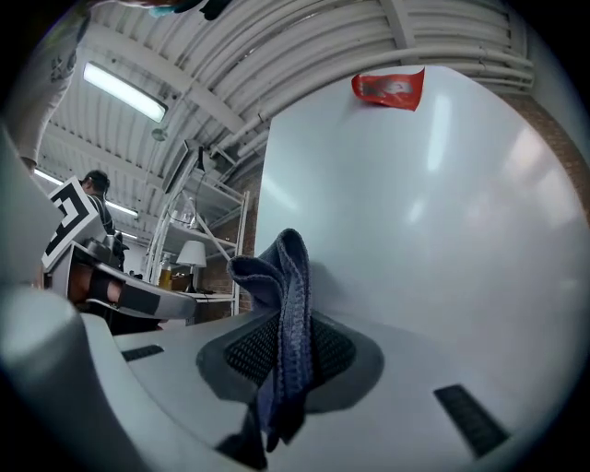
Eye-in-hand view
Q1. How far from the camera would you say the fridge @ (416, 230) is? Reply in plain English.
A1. About 0.094 meters from the camera.

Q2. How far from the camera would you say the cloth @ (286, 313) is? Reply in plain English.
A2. About 0.089 meters from the camera.

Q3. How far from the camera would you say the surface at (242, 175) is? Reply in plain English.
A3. About 1.702 meters from the camera.

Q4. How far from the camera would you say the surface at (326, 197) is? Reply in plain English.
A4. About 0.150 meters from the camera.

